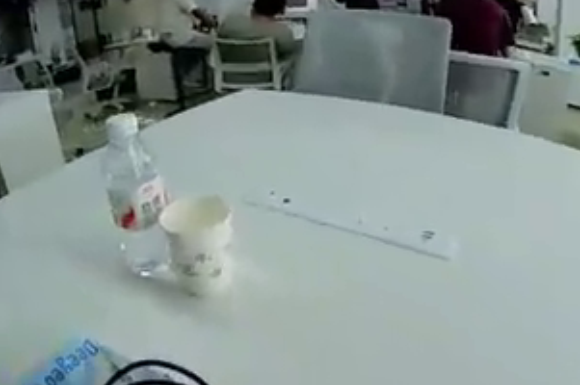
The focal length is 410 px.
1. With the gripper opened to 1 inch, will the cup fit between the fingers? Reply YES or NO.
NO
2. Measure the cup for me, longest side. [inches]
Probably 4.0 inches.
3. Depth to the long white power strip, please. [inches]
Maybe 19.0 inches.
